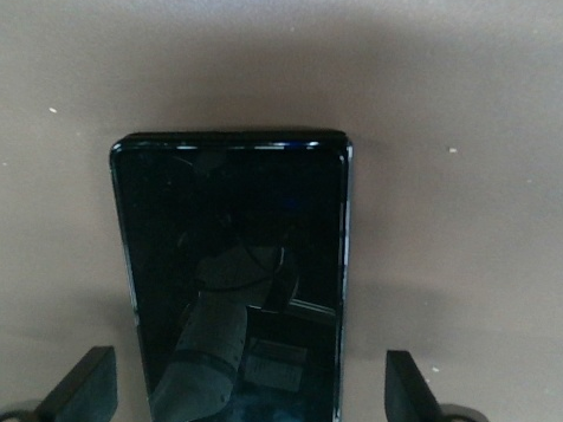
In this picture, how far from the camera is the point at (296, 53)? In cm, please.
Depth: 12.9 centimetres.
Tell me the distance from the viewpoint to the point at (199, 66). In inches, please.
That's 5.2 inches.
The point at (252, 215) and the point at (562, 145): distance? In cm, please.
The distance is about 9.7 centimetres.
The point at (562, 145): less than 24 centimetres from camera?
yes
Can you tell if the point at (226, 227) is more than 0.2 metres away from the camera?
no
